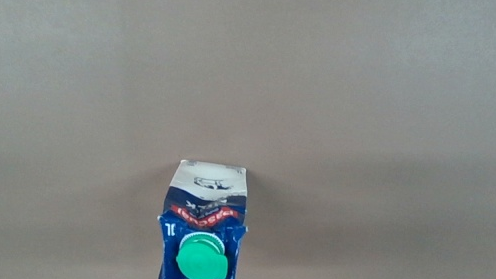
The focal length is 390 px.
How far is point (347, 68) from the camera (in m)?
0.412
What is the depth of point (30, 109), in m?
0.421
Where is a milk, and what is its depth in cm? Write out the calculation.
Position in the image: (199, 247)
Edges: (162, 237), (239, 247)
Apparent size = sqrt((239 - 162)**2 + (247 - 237)**2) = 78 px
True size ~ 5.4 cm
Depth = focal length * true size / apparent size = 390 * 5.4 / 78 = 27.0 cm
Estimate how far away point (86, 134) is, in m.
0.429
